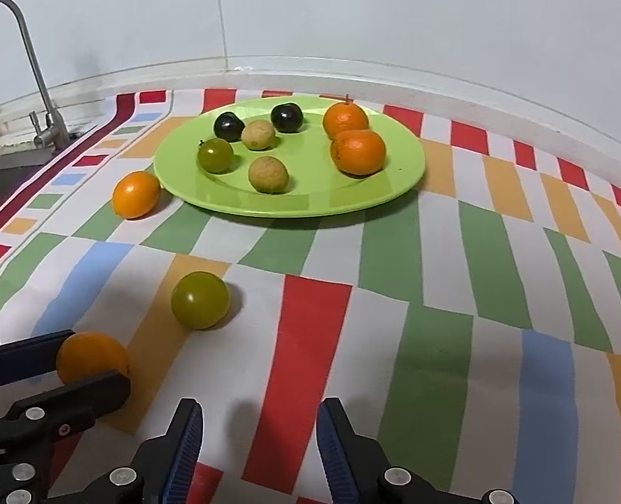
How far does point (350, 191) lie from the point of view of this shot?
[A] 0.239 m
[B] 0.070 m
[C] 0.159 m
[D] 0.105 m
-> A
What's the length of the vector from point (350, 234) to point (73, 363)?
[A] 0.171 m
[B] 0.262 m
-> A
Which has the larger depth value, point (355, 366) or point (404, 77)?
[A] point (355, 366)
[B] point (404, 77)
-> B
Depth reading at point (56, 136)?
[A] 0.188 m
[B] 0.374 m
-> B
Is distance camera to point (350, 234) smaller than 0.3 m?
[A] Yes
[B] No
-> A
